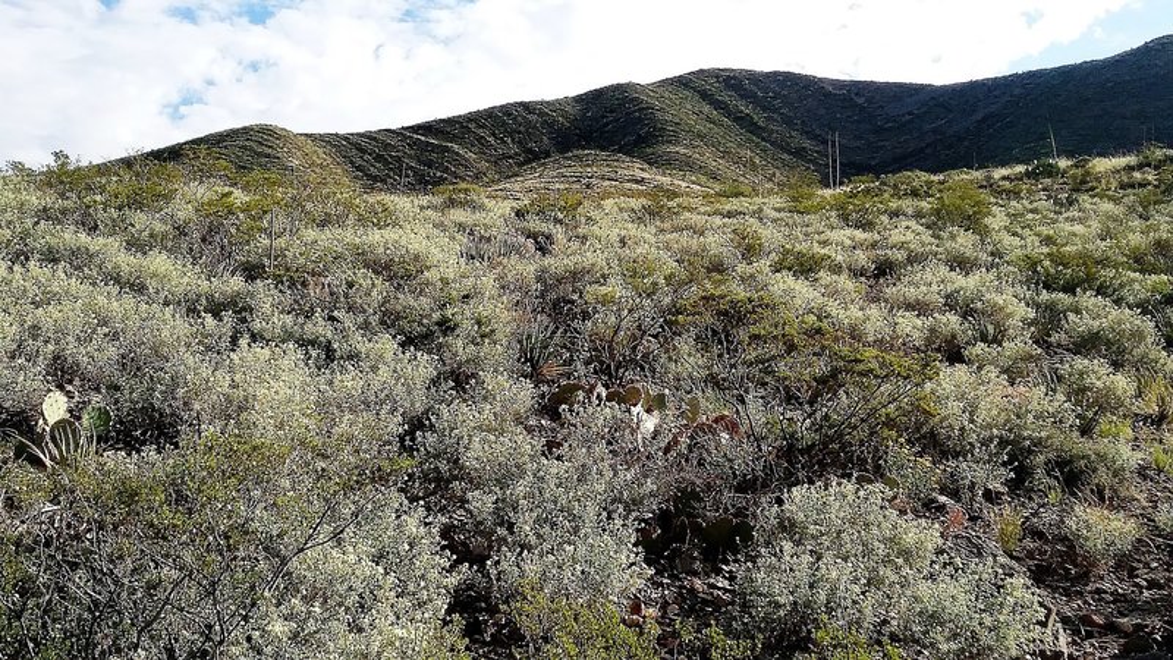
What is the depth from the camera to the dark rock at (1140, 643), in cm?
361.9
